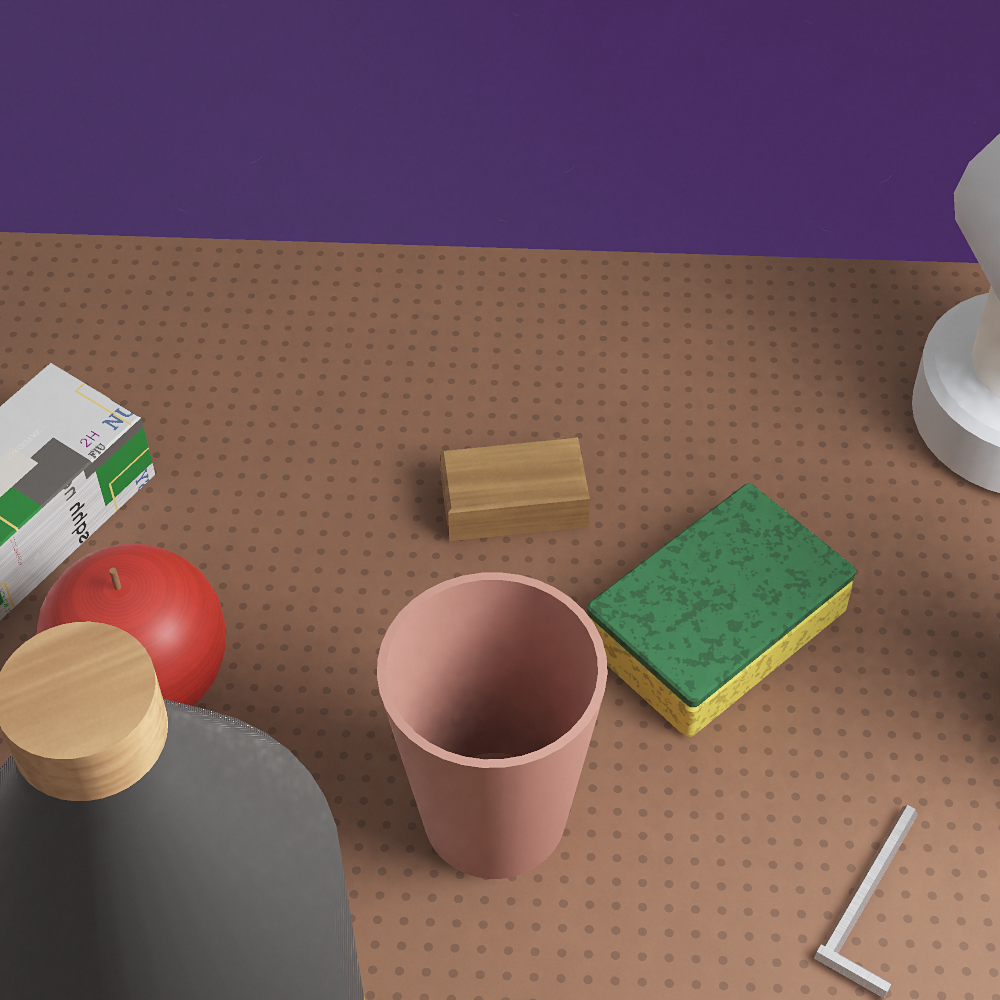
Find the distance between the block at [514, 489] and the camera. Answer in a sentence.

The camera is 74.5 cm from the block at [514, 489].

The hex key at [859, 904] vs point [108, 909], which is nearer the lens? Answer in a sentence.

Point [108, 909] is nearer the lens.

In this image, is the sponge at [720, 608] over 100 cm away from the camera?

No

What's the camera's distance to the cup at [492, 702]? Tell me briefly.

Around 67.1 cm.

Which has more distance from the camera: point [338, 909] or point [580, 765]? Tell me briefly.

point [580, 765]

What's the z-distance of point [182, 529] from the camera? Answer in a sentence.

It's about 76.1 cm away.

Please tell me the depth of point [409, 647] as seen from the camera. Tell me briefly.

62.5 cm from the camera.

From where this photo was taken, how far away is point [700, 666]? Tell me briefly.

Roughly 68.7 cm from the viewpoint.

